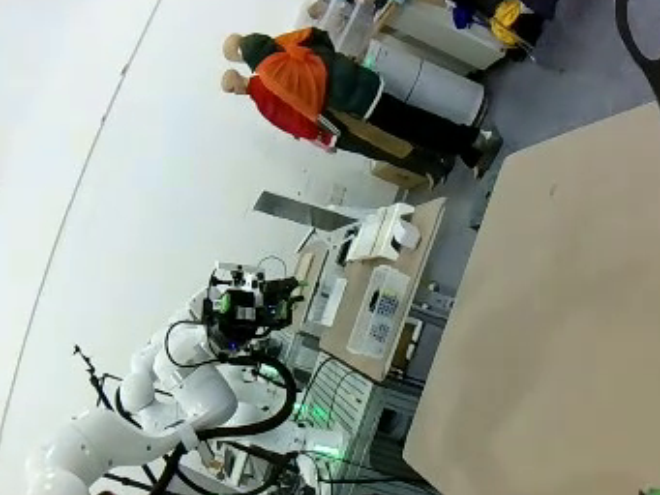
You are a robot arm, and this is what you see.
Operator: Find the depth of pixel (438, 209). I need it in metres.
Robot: 2.23 m
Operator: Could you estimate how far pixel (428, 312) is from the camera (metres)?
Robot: 2.17 m
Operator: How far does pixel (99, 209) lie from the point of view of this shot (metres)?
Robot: 4.43 m
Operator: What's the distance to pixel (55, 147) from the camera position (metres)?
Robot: 4.33 m
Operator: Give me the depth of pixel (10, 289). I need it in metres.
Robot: 4.32 m
